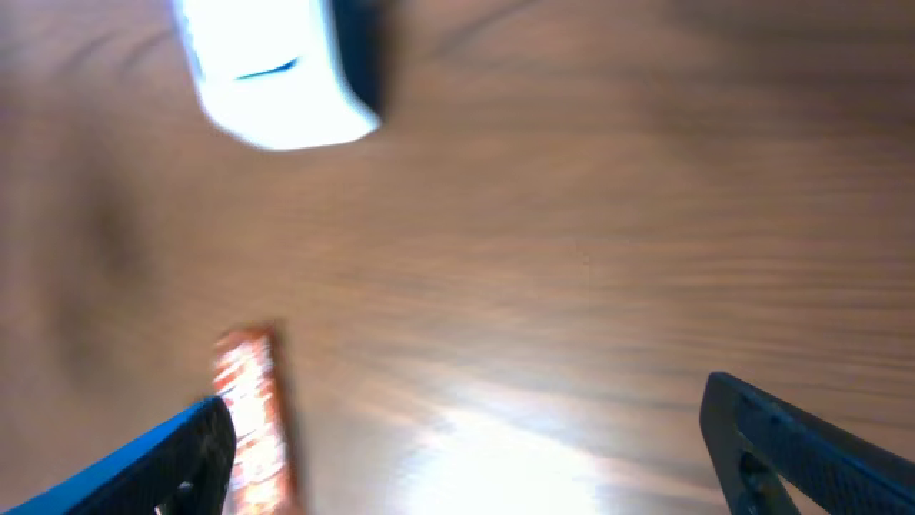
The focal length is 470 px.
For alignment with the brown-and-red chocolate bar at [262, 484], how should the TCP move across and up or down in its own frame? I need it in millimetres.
left: 132mm and down: 203mm
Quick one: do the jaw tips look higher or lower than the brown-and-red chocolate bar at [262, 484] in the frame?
higher
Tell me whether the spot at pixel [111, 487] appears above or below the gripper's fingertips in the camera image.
below
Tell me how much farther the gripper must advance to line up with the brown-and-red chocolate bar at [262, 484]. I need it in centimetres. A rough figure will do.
approx. 15cm
